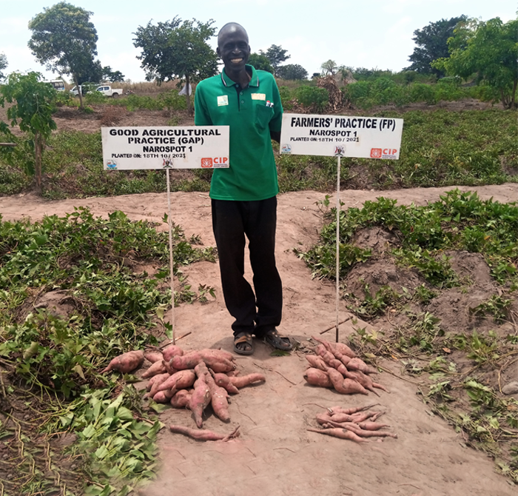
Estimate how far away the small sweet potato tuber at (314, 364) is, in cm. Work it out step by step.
Edges: (306, 358), (326, 365)
Physical size ≈ 14.8 cm
Apparent size = sqrt((326 - 306)^2 + (365 - 358)^2) = 21 px
Focal length ≈ 470 px
Depth = focal length * physical size / apparent size = 470 * 14.8 / 21 = 331.2 cm
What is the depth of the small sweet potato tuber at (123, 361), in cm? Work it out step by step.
Edges: (102, 371), (144, 357)
Physical size ≈ 30.4 cm
Apparent size = sqrt((144 - 102)^2 + (371 - 357)^2) = 44 px
Depth = focal length * physical size / apparent size = 470 * 30.4 / 44 = 324.7 cm
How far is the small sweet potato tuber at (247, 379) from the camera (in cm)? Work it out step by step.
Edges: (231, 382), (265, 377)
Physical size ≈ 22.4 cm
Apparent size = sqrt((265 - 231)^2 + (382 - 377)^2) = 34 px
Depth = focal length * physical size / apparent size = 470 * 22.4 / 34 = 309.6 cm
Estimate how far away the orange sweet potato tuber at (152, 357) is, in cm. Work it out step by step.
Edges: (144, 357), (162, 356)
Physical size ≈ 12.8 cm
Apparent size = sqrt((162 - 144)^2 + (357 - 356)^2) = 18 px
Depth = focal length * physical size / apparent size = 470 * 12.8 / 18 = 334.2 cm
